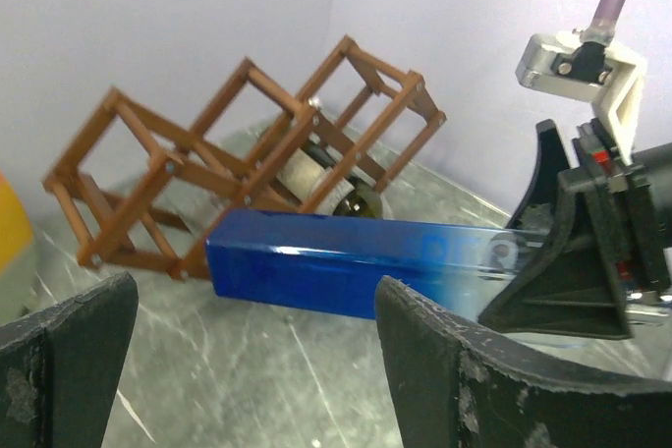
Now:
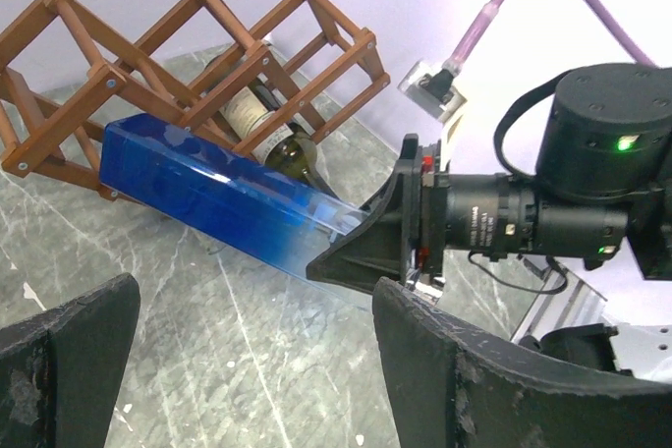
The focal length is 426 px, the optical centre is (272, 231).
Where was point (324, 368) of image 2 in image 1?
hidden
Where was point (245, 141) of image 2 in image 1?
[306, 203]
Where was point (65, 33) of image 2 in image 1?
[126, 132]
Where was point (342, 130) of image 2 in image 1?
[404, 178]
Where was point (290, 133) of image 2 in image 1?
[351, 187]
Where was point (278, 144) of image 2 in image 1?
[341, 201]
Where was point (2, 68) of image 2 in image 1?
[73, 172]
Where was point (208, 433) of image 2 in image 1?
out of view
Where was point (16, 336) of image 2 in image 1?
on the gripper
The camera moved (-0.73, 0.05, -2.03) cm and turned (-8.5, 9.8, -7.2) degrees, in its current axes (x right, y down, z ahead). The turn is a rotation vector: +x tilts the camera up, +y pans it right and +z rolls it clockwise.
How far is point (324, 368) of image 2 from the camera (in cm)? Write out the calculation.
In image 1: hidden, so can't triangulate
Estimated depth: about 48.8 cm
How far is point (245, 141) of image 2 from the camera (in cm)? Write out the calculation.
In image 1: (306, 203)
Lens distortion: small
Corrected for the turn = (306, 203) rotated by (8.5, -9.8, 7.2) degrees = (240, 138)
Disparity in x = 240 - 245 = -5 px, too small to triangulate
Estimated depth: about 52.9 cm
